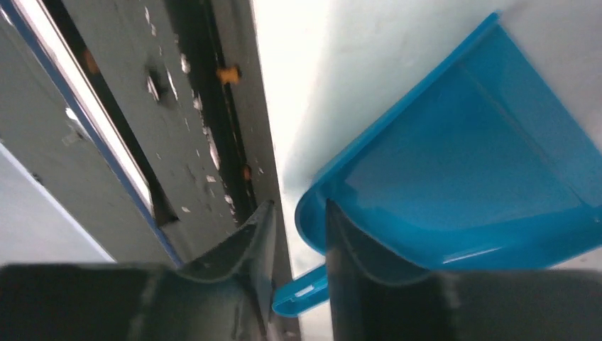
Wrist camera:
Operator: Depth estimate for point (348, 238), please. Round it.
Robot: Roughly 9 cm
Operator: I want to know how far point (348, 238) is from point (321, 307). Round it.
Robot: Roughly 20 cm
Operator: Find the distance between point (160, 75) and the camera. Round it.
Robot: Roughly 12 cm
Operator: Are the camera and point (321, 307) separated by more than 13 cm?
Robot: Yes
